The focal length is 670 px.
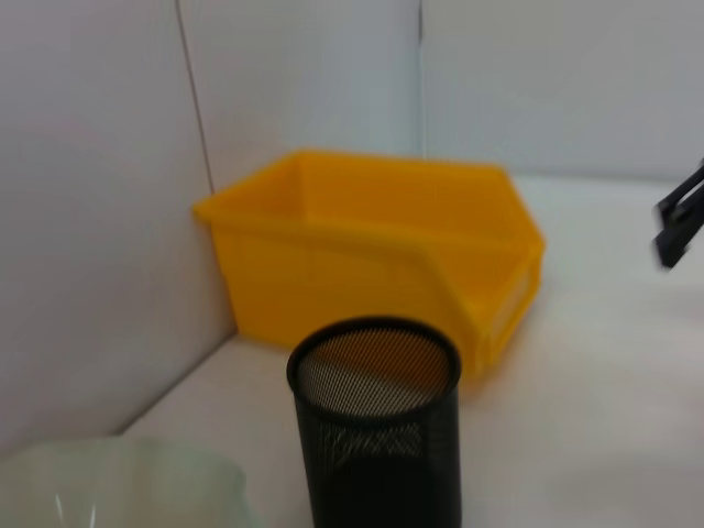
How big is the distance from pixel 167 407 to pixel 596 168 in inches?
21.77

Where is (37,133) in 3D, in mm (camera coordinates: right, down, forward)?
(-166, -72, 367)

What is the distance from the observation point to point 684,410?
41.9 centimetres

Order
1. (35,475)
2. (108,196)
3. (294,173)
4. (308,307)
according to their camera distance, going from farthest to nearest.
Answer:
1. (294,173)
2. (308,307)
3. (108,196)
4. (35,475)

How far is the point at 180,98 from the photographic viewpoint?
459mm

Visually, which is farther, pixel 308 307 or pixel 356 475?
pixel 308 307

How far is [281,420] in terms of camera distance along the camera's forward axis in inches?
17.57

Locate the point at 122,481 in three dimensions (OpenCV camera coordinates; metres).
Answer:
(-0.117, 0.113, 0.357)

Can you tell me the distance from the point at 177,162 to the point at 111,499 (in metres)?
0.23

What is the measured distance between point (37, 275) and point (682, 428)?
0.39 metres

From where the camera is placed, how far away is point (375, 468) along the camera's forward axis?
0.30 metres

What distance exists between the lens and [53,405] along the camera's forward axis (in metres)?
0.40

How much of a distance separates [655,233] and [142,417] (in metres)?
0.48

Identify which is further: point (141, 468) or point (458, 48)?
point (458, 48)

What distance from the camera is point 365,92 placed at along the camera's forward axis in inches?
27.53

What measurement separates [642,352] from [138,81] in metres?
0.39

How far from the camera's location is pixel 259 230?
46.4 cm

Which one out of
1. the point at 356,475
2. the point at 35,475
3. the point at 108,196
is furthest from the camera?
the point at 108,196

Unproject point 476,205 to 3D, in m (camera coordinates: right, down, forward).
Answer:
(0.101, -0.047, 0.512)

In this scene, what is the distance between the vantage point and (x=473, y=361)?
1.372 feet

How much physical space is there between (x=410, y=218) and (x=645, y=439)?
238 millimetres

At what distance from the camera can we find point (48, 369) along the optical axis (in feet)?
1.30

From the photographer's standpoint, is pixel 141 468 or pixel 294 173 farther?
pixel 294 173
